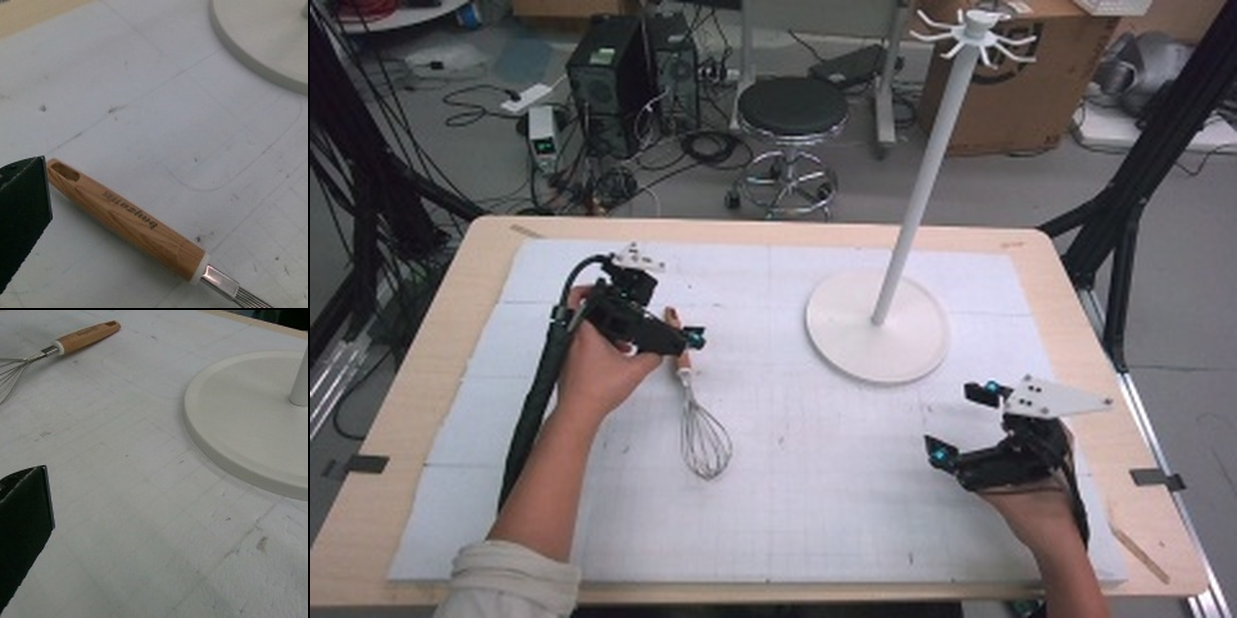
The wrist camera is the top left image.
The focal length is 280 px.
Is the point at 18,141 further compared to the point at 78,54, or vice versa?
the point at 78,54

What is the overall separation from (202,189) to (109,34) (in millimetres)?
176

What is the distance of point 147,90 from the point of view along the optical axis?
0.776ft

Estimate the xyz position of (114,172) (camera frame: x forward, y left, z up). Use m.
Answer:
(0.196, 0.027, -0.013)

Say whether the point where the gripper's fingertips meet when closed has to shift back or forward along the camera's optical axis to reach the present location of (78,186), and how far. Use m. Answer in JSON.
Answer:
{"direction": "forward", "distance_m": 0.061}

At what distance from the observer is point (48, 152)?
0.20 meters

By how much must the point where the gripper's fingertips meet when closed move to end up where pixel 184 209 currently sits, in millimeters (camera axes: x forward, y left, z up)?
(75, -10, -31)

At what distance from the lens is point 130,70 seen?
247 millimetres

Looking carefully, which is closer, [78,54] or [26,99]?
[26,99]

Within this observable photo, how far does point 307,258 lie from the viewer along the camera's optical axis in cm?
17.8

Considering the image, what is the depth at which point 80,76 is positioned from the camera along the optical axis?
237 mm

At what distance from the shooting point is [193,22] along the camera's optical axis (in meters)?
0.29

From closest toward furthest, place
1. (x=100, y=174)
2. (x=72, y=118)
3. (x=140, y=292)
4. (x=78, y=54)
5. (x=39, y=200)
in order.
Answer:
(x=39, y=200) < (x=140, y=292) < (x=100, y=174) < (x=72, y=118) < (x=78, y=54)

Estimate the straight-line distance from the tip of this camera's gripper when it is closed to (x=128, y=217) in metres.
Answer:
0.07

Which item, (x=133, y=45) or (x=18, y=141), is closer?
(x=18, y=141)

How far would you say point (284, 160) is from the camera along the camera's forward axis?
21.4cm

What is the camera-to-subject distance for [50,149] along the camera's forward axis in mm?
201

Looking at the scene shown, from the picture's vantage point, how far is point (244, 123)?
22.8 centimetres

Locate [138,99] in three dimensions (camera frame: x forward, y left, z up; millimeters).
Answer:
(230, 13, 45)

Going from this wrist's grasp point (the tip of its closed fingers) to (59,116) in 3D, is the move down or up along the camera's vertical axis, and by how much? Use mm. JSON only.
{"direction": "up", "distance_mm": 36}

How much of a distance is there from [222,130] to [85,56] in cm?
13.8

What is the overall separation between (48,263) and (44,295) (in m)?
0.02

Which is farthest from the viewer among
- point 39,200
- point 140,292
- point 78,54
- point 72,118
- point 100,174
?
point 78,54

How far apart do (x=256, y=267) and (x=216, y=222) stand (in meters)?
0.04

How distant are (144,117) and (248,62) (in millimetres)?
116

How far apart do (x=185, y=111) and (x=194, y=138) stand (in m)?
0.03

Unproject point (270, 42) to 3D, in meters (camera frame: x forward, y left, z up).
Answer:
(0.265, -0.112, 0.107)
